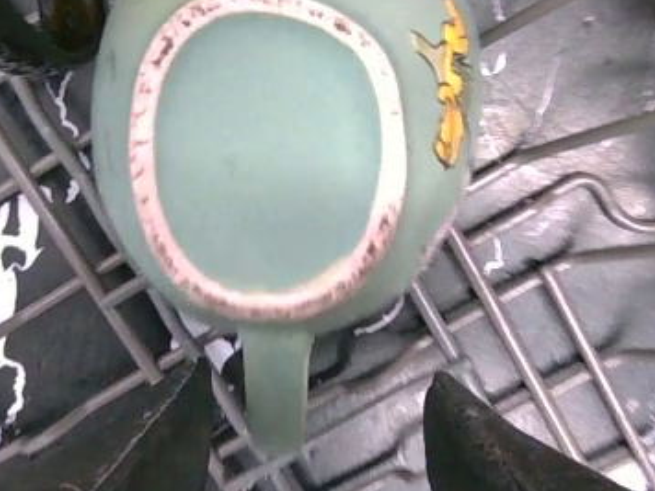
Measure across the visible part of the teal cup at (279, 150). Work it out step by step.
True size ≈ 6.5 cm
Opposite edges: (104, 29), (431, 255)
Apparent size = √((431 - 104)² + (255 - 29)²) = 397 px
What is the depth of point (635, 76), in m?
0.173
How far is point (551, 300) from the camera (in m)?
0.186
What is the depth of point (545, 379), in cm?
19.2
